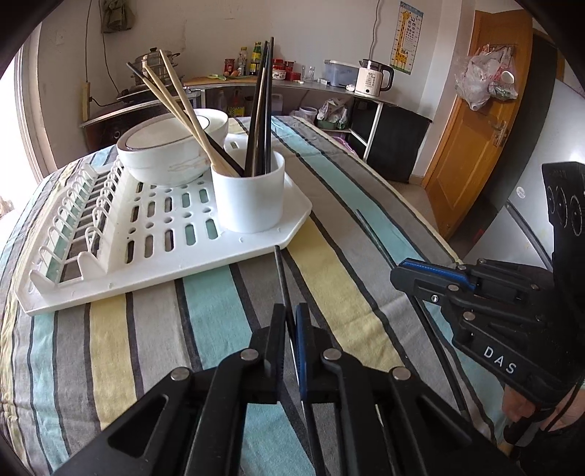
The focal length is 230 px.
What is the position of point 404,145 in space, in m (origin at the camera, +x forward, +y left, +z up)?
(1.539, -0.954, 0.876)

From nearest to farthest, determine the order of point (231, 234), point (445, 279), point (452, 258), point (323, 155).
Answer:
point (445, 279), point (231, 234), point (452, 258), point (323, 155)

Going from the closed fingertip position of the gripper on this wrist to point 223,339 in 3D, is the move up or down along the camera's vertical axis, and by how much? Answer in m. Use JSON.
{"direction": "down", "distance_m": 0.030}

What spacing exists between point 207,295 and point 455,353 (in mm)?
236

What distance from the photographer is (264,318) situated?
0.169m

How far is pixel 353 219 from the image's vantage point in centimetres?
26.1

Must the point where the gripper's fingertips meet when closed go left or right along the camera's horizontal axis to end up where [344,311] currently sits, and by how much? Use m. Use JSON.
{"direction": "right", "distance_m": 0.047}

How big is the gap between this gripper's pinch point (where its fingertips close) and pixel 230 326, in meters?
0.058

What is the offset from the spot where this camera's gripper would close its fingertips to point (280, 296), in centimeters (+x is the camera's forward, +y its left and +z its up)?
(5.3, 0.7, -0.2)

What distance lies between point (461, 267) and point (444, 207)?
1722mm

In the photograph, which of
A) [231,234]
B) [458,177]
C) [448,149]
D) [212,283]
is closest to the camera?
[212,283]

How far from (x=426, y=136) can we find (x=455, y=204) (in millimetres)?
680

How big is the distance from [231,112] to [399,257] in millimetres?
1407

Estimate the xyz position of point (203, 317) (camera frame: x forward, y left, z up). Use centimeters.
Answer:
(16.2, 6.7, -5.1)

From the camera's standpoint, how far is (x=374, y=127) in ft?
3.786

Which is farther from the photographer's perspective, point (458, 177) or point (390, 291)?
point (458, 177)

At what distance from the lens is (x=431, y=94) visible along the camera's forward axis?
4.118ft

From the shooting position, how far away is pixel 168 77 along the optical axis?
0.802m

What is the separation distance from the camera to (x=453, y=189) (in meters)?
1.302

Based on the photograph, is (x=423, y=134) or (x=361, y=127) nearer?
(x=361, y=127)

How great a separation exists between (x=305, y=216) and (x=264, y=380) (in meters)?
0.175

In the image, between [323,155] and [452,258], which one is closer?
[452,258]

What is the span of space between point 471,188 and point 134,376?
65.99 inches

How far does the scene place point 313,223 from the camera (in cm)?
24.8

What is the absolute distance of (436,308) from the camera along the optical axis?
18.9 centimetres

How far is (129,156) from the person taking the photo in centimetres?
18.4

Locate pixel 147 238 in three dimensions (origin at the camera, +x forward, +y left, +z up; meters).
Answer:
(0.200, 0.146, 0.014)
